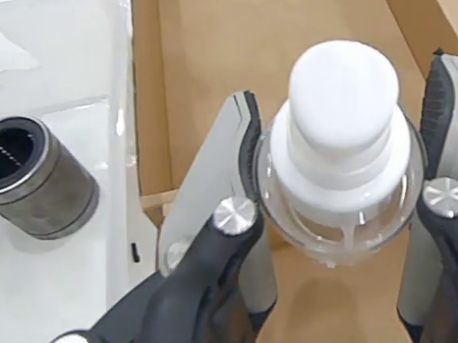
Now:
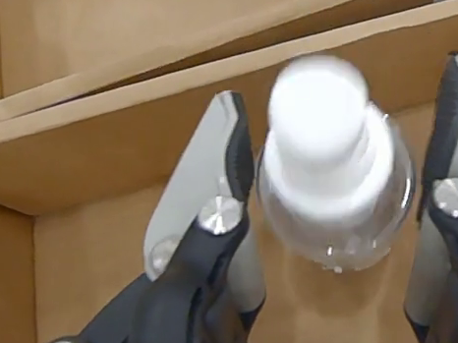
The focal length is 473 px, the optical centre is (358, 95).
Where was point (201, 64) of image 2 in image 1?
hidden
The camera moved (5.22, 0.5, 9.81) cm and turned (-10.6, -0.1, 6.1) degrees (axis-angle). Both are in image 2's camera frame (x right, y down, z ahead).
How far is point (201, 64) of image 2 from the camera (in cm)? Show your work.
In image 1: hidden, so can't triangulate
Estimated depth ~ 16.3 cm
